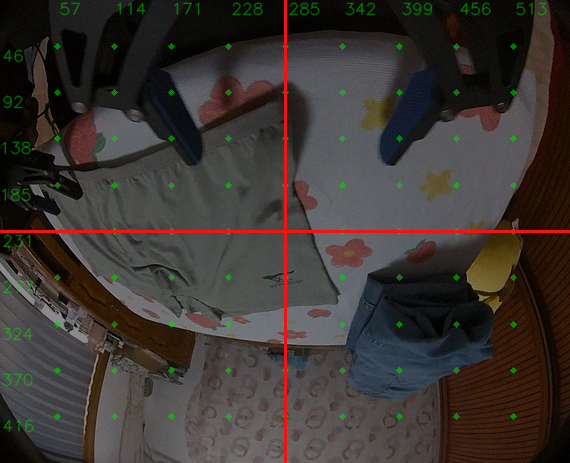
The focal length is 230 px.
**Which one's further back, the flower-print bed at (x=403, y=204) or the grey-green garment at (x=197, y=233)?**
the grey-green garment

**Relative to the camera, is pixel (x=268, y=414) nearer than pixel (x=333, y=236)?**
no

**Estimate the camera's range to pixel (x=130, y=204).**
roughly 7.3 inches

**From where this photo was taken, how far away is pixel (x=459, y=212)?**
roughly 6.2 inches

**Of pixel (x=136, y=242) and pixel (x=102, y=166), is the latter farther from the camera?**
no

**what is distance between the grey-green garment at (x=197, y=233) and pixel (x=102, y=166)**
roughly 4.9 inches

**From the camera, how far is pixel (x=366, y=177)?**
roughly 5.9 inches

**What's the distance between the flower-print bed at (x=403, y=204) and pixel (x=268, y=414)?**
roughly 85.0 inches

